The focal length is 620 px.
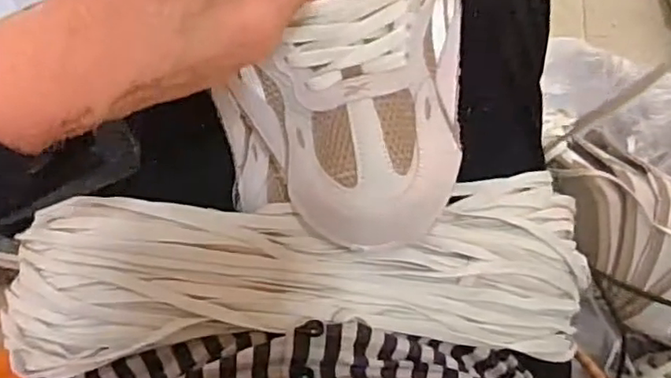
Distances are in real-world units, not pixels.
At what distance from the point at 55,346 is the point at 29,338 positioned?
0.080 feet

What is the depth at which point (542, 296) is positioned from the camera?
0.405 m

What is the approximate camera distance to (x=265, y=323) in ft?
1.164

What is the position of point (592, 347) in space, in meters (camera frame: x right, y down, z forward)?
(0.289, 0.178, 0.691)

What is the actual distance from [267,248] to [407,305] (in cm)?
9.0

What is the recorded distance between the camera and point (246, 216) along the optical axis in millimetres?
377

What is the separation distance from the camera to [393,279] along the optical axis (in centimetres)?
37.1

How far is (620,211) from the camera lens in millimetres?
596

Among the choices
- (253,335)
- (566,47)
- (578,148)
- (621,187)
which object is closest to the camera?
(253,335)

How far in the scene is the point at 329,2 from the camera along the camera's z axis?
0.311 metres

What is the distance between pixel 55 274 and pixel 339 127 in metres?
0.203

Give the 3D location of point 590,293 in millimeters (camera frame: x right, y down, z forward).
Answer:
(267, 109, 644)

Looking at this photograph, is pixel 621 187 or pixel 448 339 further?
pixel 621 187

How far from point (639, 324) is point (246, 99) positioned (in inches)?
18.75

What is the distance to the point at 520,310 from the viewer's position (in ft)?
1.292

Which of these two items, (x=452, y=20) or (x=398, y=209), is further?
(x=452, y=20)

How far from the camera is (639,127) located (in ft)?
2.453

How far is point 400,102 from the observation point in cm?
33.1

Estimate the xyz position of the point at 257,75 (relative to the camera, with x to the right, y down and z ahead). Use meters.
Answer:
(-0.043, -0.062, 0.345)

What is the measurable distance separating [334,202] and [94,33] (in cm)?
16.4

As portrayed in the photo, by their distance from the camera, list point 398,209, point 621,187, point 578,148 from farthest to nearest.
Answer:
point 578,148
point 621,187
point 398,209

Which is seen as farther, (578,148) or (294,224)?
(578,148)

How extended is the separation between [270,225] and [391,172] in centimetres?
9.1
